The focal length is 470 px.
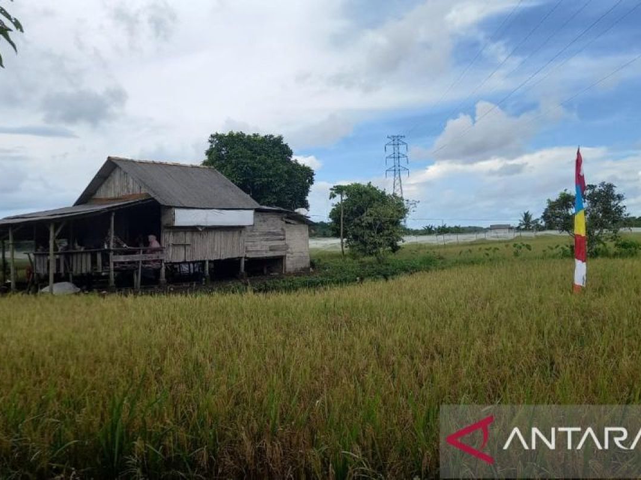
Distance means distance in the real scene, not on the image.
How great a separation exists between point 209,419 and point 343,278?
11625 millimetres

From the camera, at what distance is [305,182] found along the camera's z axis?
3003cm

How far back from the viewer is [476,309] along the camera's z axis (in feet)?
22.8

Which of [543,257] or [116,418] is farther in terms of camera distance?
[543,257]

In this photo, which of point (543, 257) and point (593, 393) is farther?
point (543, 257)

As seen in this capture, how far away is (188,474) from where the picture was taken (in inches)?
98.2

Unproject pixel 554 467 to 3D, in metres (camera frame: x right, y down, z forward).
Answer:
(1.14, 1.11, 2.33)

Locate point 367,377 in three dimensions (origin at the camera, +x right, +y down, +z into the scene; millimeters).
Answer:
(357, 1039, 3587)

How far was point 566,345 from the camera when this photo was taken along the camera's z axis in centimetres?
496

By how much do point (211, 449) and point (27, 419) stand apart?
1127mm

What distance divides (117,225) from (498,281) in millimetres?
12209

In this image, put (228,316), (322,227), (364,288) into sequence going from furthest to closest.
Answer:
(322,227), (364,288), (228,316)

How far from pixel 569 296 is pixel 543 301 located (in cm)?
57

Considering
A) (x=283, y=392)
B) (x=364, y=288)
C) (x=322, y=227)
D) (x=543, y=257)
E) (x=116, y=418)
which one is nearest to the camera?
(x=116, y=418)

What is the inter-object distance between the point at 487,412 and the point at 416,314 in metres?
3.95

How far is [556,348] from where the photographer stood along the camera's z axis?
479 centimetres

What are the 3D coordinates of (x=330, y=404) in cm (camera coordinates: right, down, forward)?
(6, 110, 315)

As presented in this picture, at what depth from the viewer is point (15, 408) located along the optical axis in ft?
9.59

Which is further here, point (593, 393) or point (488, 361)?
point (488, 361)

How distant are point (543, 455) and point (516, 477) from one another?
21 centimetres

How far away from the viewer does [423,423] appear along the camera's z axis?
271 centimetres

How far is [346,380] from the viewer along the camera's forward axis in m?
3.54

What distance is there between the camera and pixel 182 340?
5.33m
